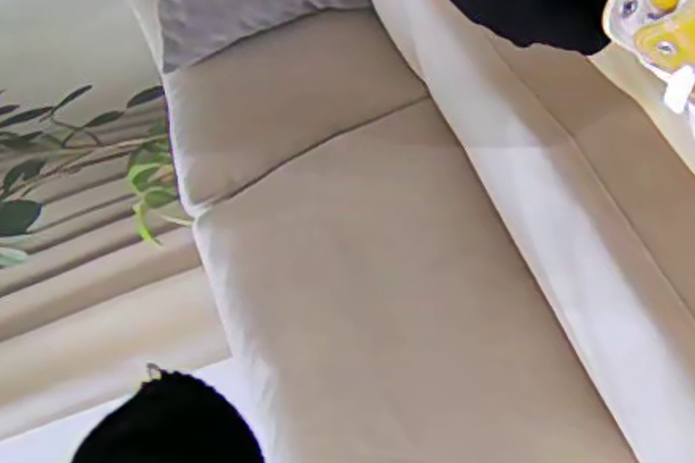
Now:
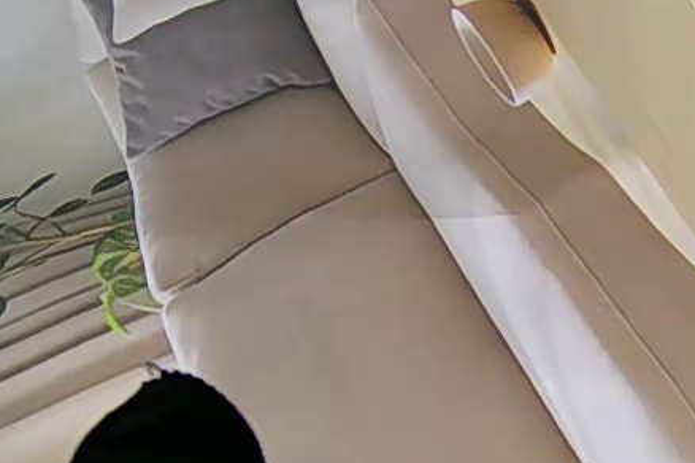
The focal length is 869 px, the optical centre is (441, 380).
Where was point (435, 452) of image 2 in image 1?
[456, 376]
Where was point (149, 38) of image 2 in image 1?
out of view
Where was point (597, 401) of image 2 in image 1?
[620, 334]
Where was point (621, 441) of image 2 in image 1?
[641, 374]
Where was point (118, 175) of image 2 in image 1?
[154, 90]
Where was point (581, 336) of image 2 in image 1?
[609, 269]
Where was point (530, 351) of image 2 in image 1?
[557, 282]
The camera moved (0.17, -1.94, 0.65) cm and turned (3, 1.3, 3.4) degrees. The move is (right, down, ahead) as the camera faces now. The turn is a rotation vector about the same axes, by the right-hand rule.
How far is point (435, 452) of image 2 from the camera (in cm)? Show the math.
Match in image 1: (456, 376)
Lens distortion: small
Without the rotation = (456, 376) rotated by (-3, -1.3, -3.4) degrees = (437, 421)
Disparity in y = 421 − 452 = -31 px
Pixels from centre = 421 − 380 = 41 px
Depth = (focal length × move down − pixels from centre × move ahead) / disparity = (869 × (-1.94) − 41 × 0.65) / (-31) = (-1685.86 − 26.65) / (-31) = -1712.51 / (-31) = 55.2 cm
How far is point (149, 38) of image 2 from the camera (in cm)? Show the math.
Match in image 1: out of view, so can't triangulate
Estimated depth ≈ 81.8 cm
